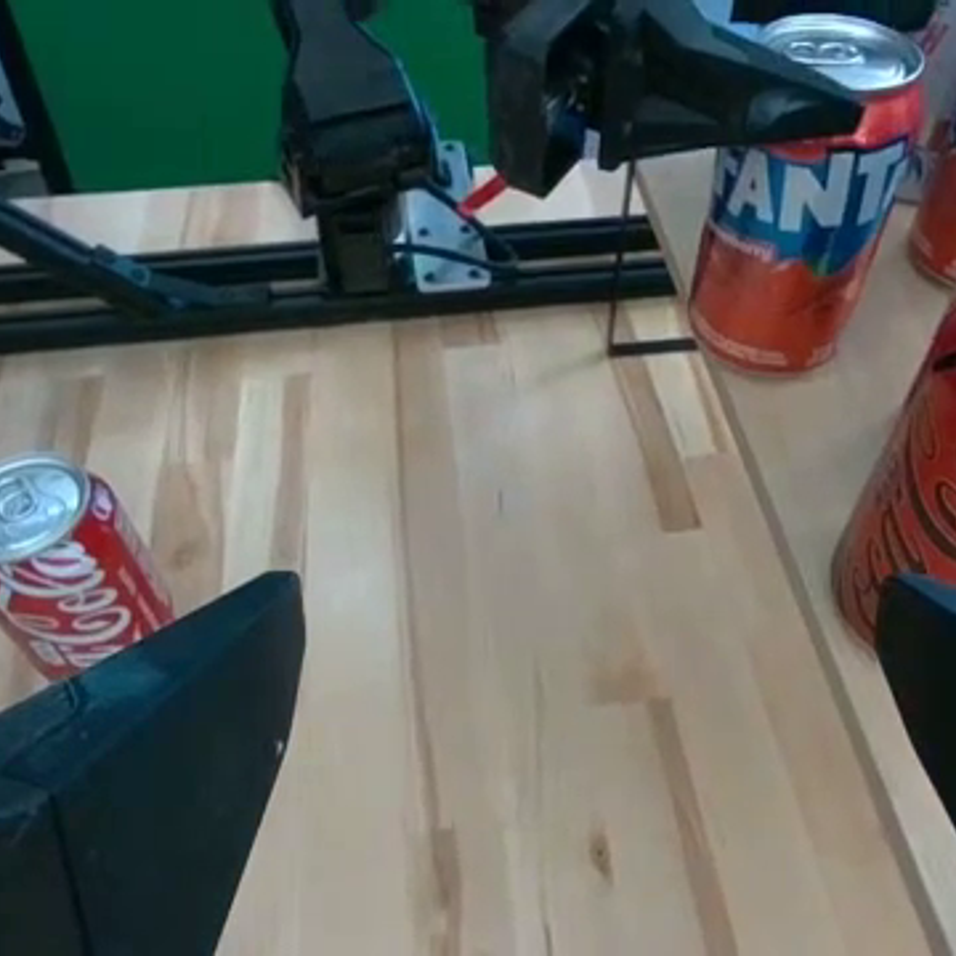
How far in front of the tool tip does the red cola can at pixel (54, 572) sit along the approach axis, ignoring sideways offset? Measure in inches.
About 7.8in along the axis.
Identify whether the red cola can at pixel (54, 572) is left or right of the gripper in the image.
Left for the red cola can at pixel (54, 572).
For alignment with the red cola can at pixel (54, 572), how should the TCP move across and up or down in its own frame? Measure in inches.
It's 7.7in to the left and 3.8in down.
